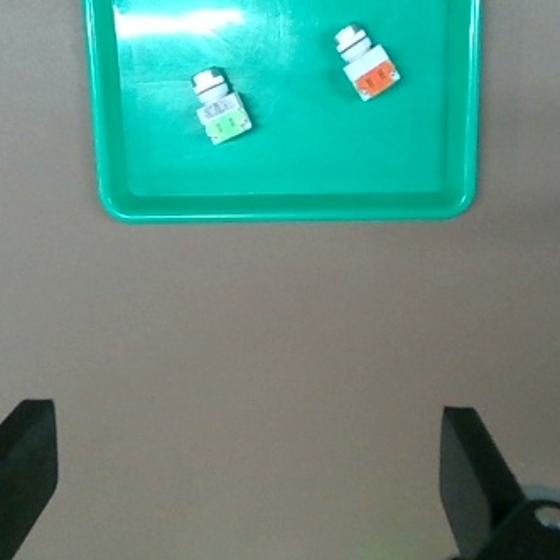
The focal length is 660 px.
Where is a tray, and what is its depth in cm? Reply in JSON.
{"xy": [285, 166], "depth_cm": 60.4}
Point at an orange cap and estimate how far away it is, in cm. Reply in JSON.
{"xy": [368, 66], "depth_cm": 55.2}
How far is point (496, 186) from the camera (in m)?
0.600
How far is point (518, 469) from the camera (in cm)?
66.2
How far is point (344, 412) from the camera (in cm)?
65.5
